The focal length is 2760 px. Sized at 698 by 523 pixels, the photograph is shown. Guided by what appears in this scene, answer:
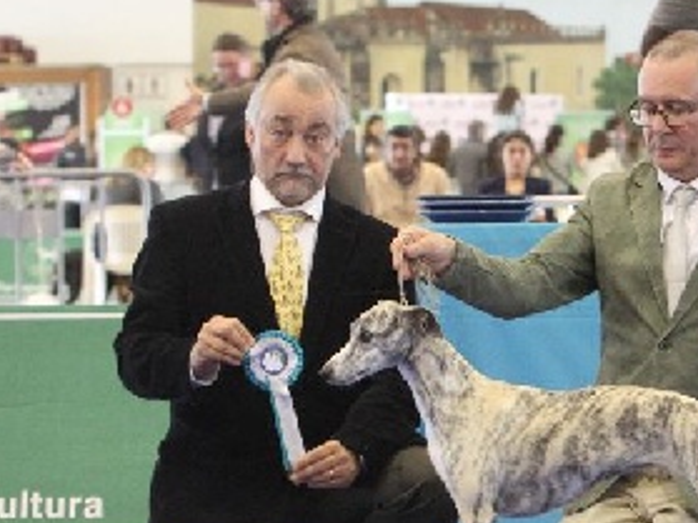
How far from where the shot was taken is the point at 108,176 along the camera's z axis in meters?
10.6

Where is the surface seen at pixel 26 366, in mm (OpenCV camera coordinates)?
(-833, 272, 7198)

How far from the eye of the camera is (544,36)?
74.2 ft

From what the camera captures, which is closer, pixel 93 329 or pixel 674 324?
pixel 674 324

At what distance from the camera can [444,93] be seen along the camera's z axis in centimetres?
2246

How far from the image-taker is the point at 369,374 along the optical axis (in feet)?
15.3

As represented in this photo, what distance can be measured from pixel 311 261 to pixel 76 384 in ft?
7.56

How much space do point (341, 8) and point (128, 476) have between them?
15629 mm

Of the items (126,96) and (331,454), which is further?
(126,96)

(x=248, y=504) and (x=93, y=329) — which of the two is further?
(x=93, y=329)

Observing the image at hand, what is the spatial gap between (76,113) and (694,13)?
20.7m

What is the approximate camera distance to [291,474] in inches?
191

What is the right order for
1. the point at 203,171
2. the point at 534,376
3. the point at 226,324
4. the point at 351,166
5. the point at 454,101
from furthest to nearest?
1. the point at 454,101
2. the point at 203,171
3. the point at 351,166
4. the point at 534,376
5. the point at 226,324

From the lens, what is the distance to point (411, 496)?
4.99m

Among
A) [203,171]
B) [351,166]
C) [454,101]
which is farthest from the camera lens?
[454,101]

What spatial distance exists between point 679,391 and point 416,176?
7520mm

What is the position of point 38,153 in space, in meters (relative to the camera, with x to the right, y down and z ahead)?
(-2.77, -0.96, 24.98)

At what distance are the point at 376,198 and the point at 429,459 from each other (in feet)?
23.7

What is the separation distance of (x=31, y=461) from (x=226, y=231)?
2.30 metres

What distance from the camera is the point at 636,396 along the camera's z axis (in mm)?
4719

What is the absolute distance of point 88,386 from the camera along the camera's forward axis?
23.5 ft

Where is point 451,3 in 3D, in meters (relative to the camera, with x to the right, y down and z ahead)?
(0.84, -2.11, 22.62)

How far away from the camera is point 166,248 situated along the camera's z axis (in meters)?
4.99
